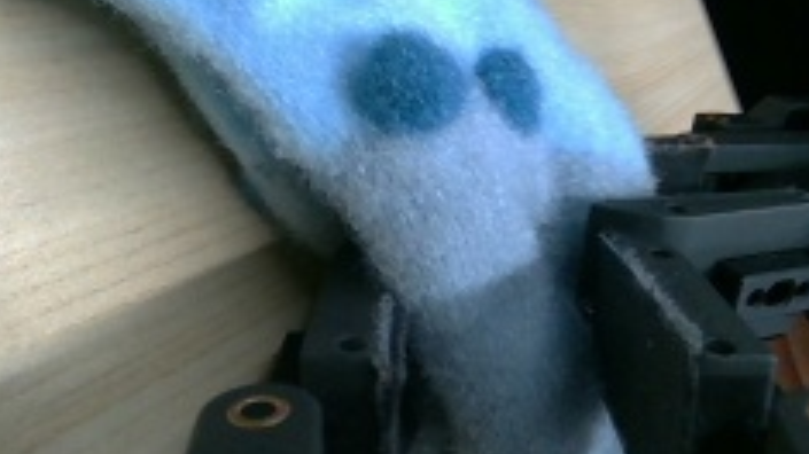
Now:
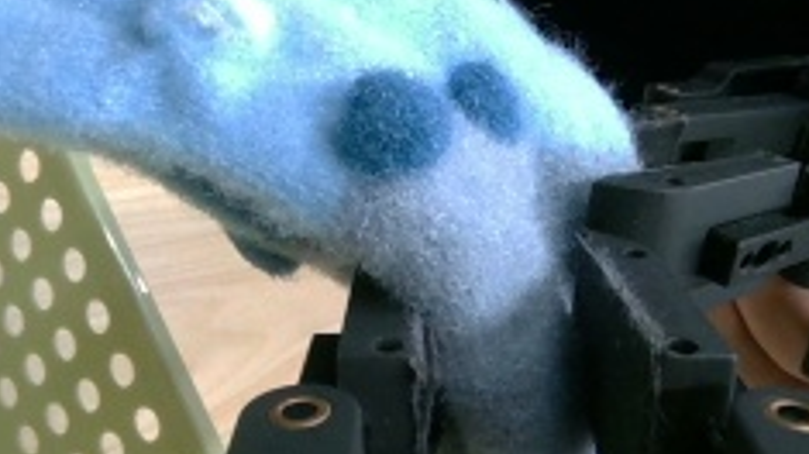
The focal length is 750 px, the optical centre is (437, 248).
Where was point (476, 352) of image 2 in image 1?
moved
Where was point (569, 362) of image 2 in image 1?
moved
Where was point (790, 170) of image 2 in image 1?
moved
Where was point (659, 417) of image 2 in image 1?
on the gripper
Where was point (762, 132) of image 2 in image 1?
moved
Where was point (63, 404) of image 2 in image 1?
out of view
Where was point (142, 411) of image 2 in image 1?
out of view
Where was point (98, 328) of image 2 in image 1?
out of view
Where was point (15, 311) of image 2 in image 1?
out of view
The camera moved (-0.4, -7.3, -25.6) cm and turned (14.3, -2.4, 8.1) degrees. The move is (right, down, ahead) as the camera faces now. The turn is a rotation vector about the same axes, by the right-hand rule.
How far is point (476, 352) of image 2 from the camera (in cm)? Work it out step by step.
Match in image 1: it moved, so can't triangulate
Depth ≈ 9.2 cm
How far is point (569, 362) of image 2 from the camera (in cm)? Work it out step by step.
Match in image 1: it moved, so can't triangulate
Depth ≈ 9.5 cm
